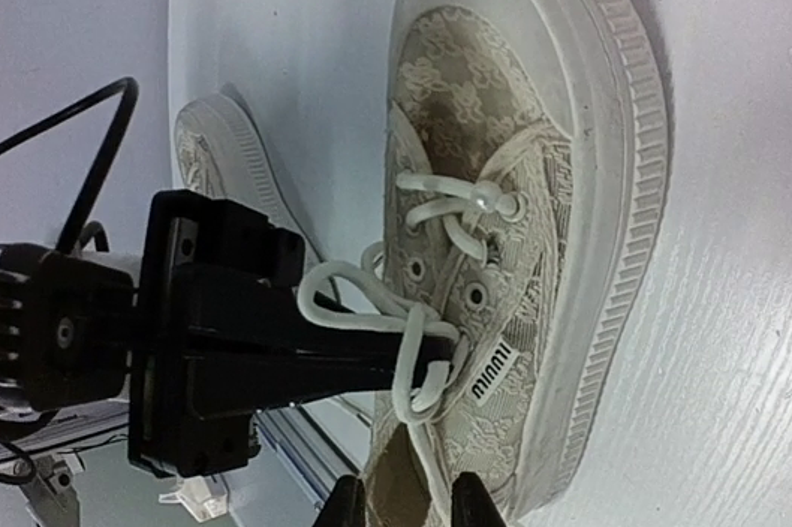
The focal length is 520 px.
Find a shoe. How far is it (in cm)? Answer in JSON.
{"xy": [529, 144], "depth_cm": 14.0}
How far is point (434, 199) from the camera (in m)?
0.169
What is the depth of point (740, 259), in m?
0.140
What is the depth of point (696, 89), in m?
0.140
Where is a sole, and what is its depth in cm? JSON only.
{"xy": [605, 104], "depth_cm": 13.2}
